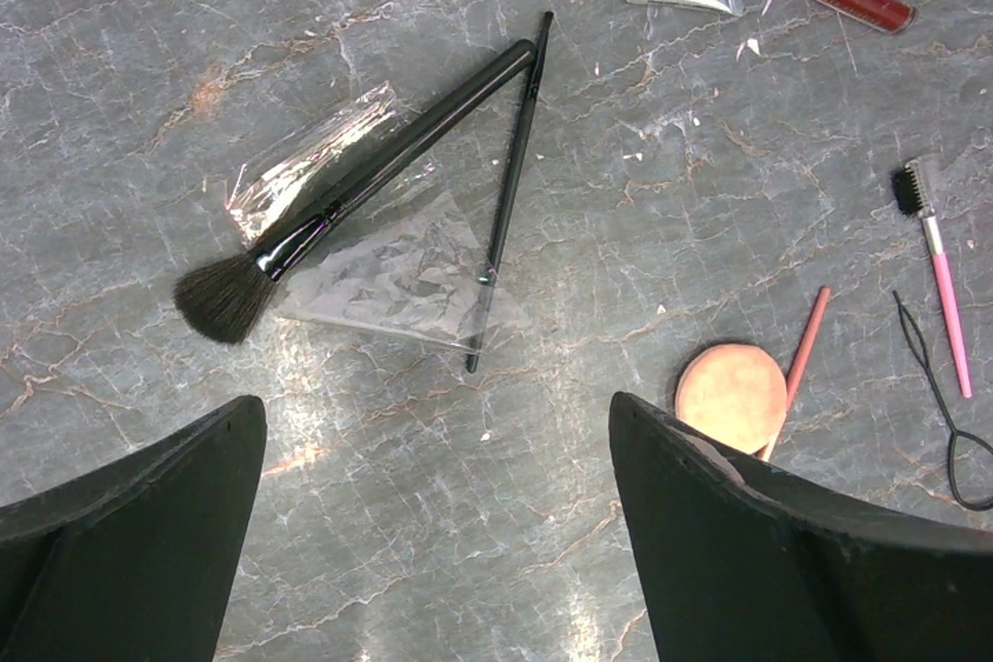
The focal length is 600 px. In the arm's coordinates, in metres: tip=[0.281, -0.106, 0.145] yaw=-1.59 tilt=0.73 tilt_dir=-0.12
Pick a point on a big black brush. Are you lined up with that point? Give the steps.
Big black brush: at (224, 293)
Where the gripper would land if it went straight down: (411, 328)
Error right in the picture ≈ -0.080 m
Error up in the picture ≈ 0.019 m
Picture right, in the arm's axes = (cos(yaw), sin(yaw)) = (cos(-1.59), sin(-1.59)) = (-0.019, -1.000)
Picture up, in the arm's axes = (-sin(yaw), cos(yaw)) = (1.000, -0.019)
Move = error right × picture right + error up × picture up = -0.080 × (-0.019, -1.000) + 0.019 × (1.000, -0.019) = (0.021, 0.080) m
Target = tip + move = (0.281, -0.106) + (0.021, 0.080) = (0.302, -0.026) m
Distance to move = √(0.021² + 0.080²) = 0.083 m
Lined up (within 0.02 m)? 0.083 ≥ 0.02, so no
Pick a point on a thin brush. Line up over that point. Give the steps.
Thin brush: at (913, 182)
Where the gripper would land if it went straight down: (411, 328)
Error right in the picture ≈ 0.249 m
Error up in the picture ≈ 0.069 m
Picture right, in the arm's axes = (cos(yaw), sin(yaw)) = (cos(-1.59), sin(-1.59)) = (-0.019, -1.000)
Picture up, in the arm's axes = (-sin(yaw), cos(yaw)) = (1.000, -0.019)
Move = error right × picture right + error up × picture up = 0.249 × (-0.019, -1.000) + 0.069 × (1.000, -0.019) = (0.064, -0.250) m
Target = tip + move = (0.281, -0.106) + (0.064, -0.250) = (0.345, -0.356) m
Distance to move = √(0.064² + (-0.250)²) = 0.258 m
Lined up before the move (within 0.02 m)? 0.258 ≥ 0.02, so no
